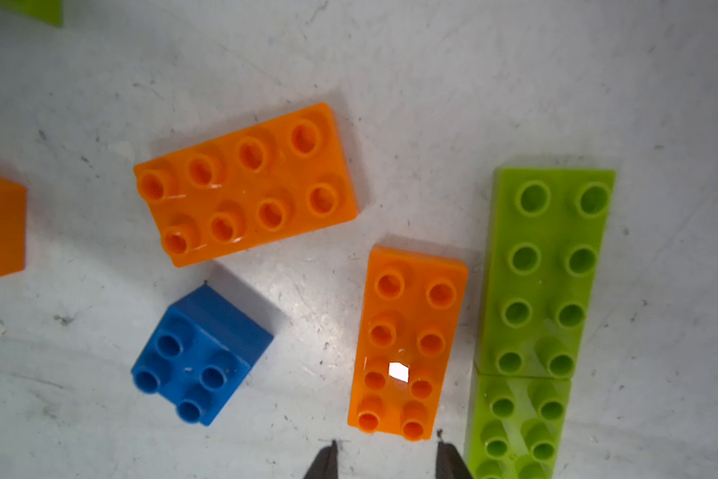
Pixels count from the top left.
1. Give the true size of the orange brick seen at (259,186) along its longest axis. Reply in plain English.
I'd say 6.4 cm.
